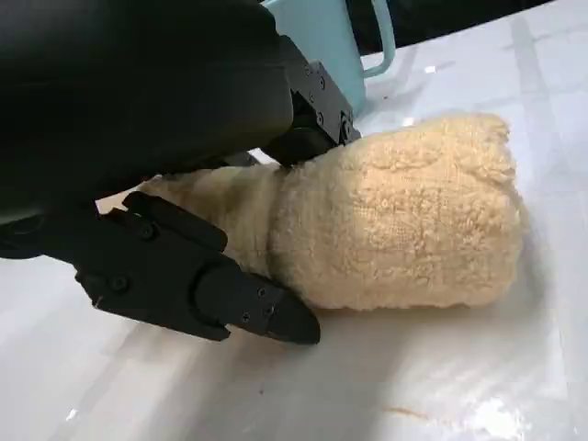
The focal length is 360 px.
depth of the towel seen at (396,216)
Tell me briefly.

About 10.2 centimetres.

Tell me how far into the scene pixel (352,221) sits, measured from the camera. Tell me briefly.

That's 10.7 centimetres.

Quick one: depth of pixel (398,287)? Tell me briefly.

Maybe 10.8 centimetres.

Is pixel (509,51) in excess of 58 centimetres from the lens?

no

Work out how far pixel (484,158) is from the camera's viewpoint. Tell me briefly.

It's about 9.6 centimetres away.

